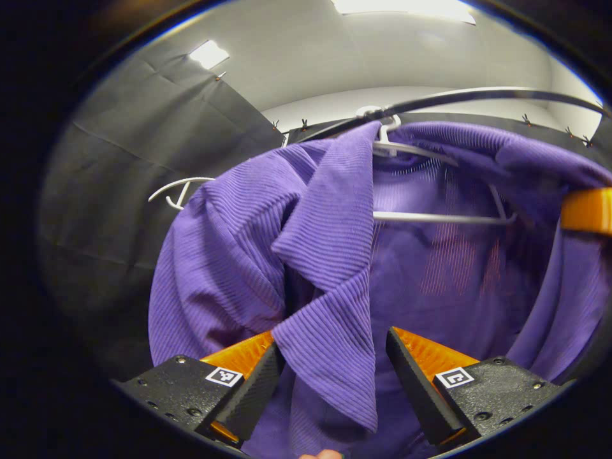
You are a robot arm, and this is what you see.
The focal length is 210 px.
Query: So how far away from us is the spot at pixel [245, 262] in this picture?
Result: about 13.4 centimeters
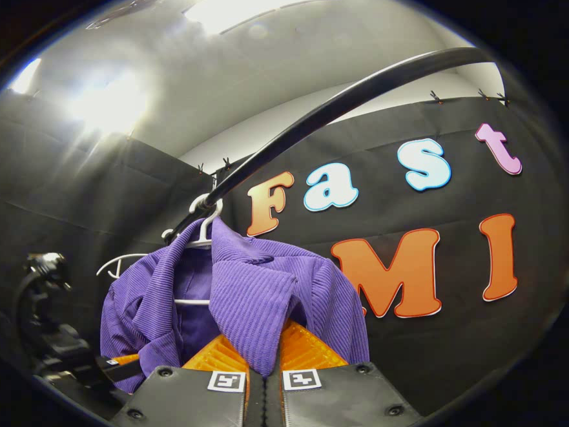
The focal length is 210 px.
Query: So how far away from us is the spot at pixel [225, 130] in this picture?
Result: about 230.2 centimeters
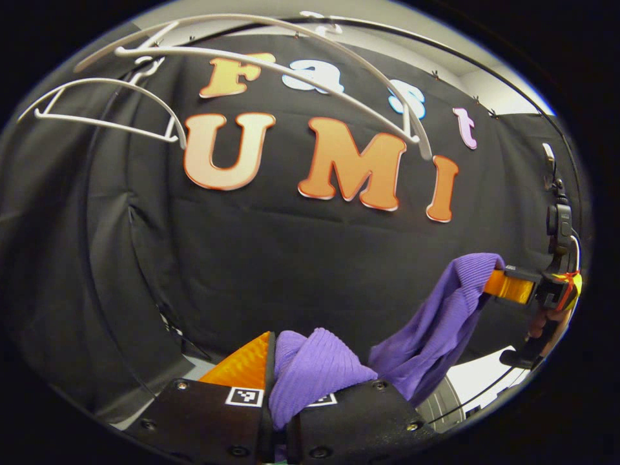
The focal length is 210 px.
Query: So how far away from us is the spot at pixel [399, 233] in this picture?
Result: about 71.6 centimeters
